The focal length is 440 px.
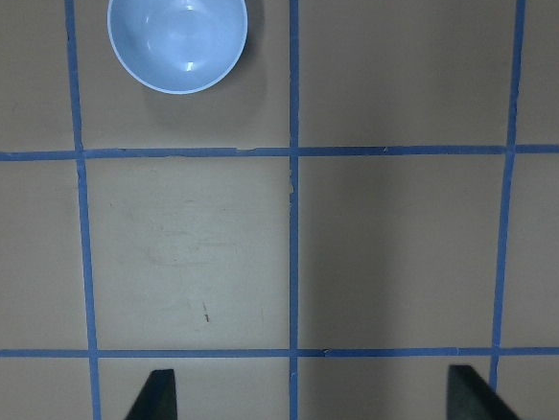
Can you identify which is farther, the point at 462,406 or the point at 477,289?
the point at 477,289

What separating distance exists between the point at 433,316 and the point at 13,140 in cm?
52.6

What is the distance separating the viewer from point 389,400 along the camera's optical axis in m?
0.541

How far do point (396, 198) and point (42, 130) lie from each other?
40.7 cm

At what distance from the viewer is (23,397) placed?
540mm

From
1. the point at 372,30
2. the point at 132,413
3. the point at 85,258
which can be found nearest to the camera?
the point at 132,413

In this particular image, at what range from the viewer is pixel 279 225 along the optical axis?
51.3 centimetres

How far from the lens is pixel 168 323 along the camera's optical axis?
0.528 metres

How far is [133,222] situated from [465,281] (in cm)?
39.2

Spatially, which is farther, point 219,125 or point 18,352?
point 18,352

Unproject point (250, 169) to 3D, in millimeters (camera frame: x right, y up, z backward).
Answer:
(-33, 46, -504)

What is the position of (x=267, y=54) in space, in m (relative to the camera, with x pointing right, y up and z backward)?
(-0.014, 0.170, -0.488)

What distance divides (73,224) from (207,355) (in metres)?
0.221

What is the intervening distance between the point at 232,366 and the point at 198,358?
0.042m

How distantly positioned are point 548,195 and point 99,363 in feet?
1.852

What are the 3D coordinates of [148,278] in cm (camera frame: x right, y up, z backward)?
(-15.5, -8.1, -52.1)

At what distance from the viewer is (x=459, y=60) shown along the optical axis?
48.9 cm

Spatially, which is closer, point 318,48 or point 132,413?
point 132,413

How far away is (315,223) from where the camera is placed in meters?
0.513

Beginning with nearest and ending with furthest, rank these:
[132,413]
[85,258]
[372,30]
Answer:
[132,413]
[372,30]
[85,258]

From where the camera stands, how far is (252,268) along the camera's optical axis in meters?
0.520

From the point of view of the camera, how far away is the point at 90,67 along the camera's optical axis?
1.605 ft

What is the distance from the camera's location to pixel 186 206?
1.673 feet
